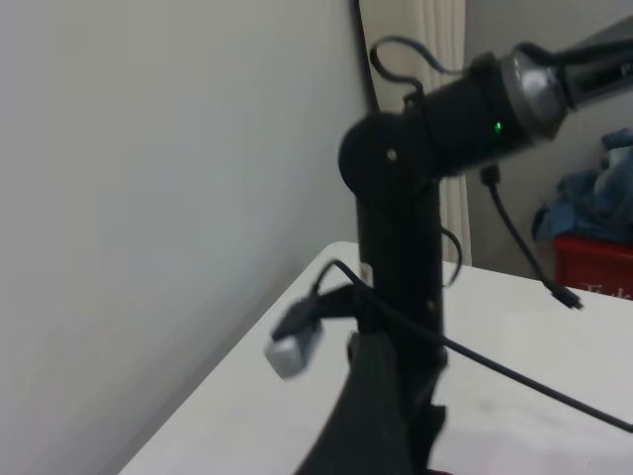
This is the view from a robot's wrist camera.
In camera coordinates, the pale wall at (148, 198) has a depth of 88 centimeters.
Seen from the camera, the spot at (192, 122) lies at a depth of 93 centimeters.
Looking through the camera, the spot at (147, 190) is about 88 centimeters away.
